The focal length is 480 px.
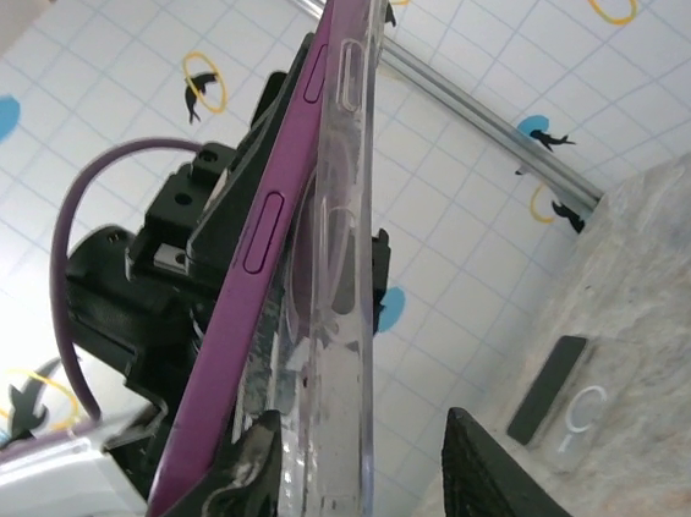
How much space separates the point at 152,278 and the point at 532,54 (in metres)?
0.664

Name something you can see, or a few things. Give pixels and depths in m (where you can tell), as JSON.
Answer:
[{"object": "purple phone", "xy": [264, 247], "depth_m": 0.092}, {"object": "clear phone case", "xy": [347, 308]}]

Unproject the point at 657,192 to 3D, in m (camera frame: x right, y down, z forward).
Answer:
(0.425, -0.090, 0.639)

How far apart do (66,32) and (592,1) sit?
0.789m

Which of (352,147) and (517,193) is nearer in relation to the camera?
(352,147)

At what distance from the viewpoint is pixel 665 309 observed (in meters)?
0.476

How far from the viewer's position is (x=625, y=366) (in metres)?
0.478

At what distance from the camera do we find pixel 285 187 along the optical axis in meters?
0.098

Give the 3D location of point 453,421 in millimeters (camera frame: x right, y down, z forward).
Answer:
(19, 29, 85)

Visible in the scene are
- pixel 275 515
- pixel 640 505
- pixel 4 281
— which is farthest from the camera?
pixel 4 281

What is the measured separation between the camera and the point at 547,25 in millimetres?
615

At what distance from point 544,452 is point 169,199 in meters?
0.480

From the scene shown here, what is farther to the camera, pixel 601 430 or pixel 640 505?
pixel 601 430

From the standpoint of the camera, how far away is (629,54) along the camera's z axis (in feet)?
1.894

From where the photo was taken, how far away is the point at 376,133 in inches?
32.84

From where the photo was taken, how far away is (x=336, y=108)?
0.105 m

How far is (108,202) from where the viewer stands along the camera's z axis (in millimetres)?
768
